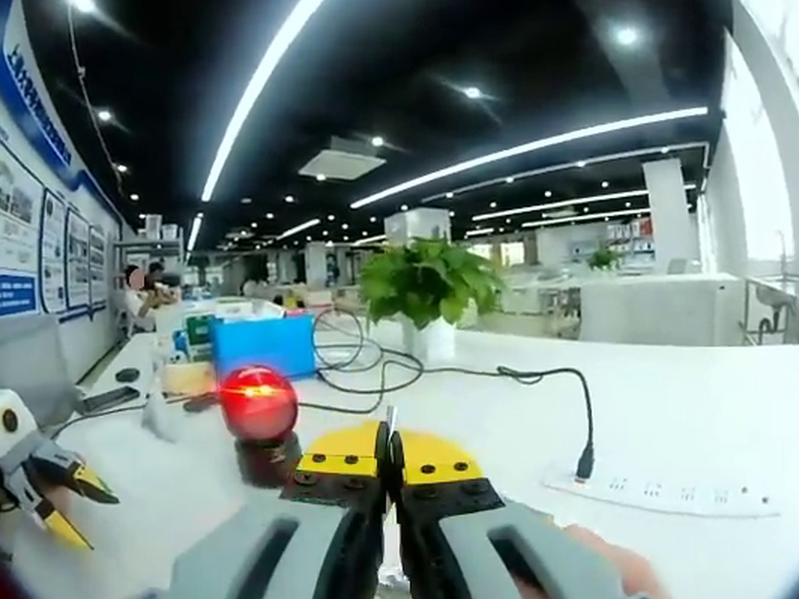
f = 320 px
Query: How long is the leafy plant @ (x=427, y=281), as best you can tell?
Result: Best guess, 32.4cm.
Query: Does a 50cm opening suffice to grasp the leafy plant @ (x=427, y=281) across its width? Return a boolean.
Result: true
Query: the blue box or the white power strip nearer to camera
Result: Going with the white power strip.
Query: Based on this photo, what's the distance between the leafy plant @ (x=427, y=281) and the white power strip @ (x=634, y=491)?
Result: Just about 58.7cm.
